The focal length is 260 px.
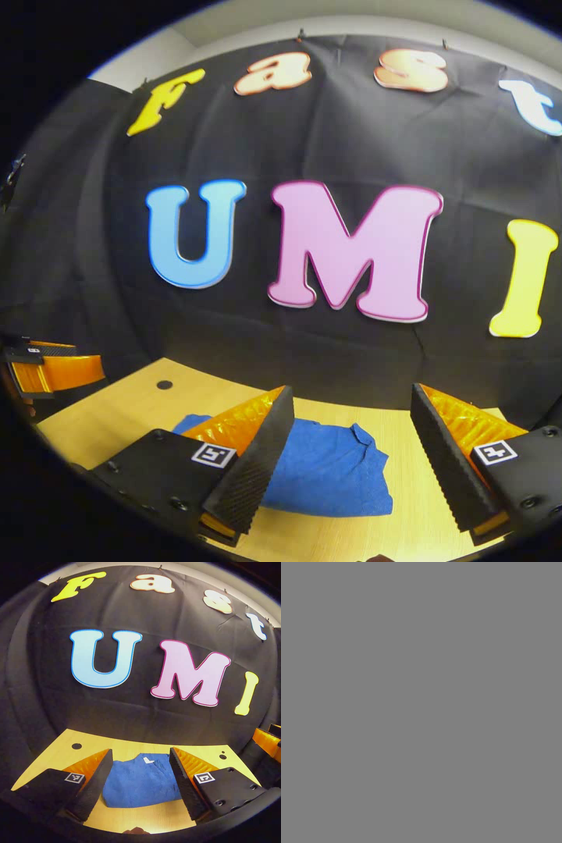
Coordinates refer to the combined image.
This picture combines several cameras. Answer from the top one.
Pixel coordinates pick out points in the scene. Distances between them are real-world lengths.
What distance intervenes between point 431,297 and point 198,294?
1.993ft

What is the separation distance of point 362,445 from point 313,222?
0.58 metres

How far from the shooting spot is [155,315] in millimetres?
796

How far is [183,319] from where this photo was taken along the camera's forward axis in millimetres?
746

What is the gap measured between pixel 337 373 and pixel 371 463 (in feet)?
0.92

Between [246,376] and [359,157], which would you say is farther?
[246,376]

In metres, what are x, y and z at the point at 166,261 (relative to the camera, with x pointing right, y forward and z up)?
(-0.358, 0.717, 0.069)

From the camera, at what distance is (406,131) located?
1.376 ft

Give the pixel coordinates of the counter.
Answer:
(114, 413)

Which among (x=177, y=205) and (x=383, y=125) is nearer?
(x=383, y=125)

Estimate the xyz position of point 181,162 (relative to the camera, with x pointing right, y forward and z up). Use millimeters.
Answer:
(-330, 643, 397)

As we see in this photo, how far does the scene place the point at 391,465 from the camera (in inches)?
13.79

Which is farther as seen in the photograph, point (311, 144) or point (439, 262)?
point (311, 144)

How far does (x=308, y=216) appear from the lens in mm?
538

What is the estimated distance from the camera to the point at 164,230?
69.6 centimetres

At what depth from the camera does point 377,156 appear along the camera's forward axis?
0.46m

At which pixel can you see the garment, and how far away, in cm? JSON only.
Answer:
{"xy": [329, 472], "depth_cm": 34.6}

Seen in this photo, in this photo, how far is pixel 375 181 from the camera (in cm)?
46.9

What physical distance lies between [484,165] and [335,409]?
80.4cm
